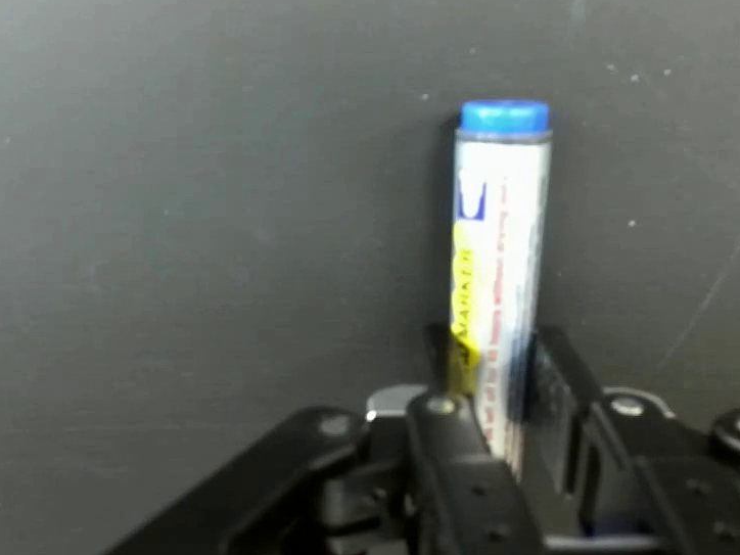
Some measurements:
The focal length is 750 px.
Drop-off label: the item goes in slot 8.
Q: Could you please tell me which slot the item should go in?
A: Slot 8
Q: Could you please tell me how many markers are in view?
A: There is one marker in view.
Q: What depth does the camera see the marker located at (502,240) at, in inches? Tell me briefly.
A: The marker located at (502,240) appears at a camera distance of 6.1 inches.
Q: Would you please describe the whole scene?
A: A black gripper reaches in from the bottom of the photo, with a white, cylindrical object with a printed label between its fingers. Behind it is a plain, dark surface with a few small pale specks and faint scratches. The picture is slightly blurry.
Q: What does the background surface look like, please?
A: A plain, dark grey surface
